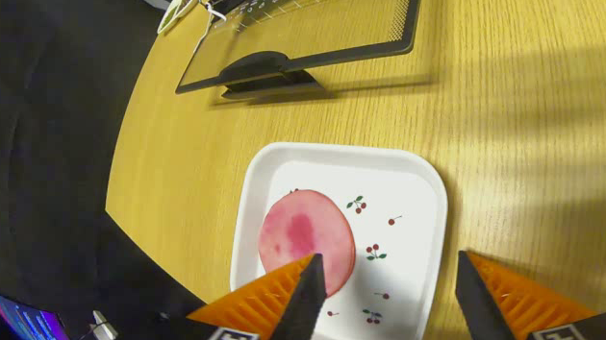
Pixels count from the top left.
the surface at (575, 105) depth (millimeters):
109
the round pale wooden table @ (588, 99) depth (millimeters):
104
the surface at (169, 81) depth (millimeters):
459
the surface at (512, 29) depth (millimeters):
135
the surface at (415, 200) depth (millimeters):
166
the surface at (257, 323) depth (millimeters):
94
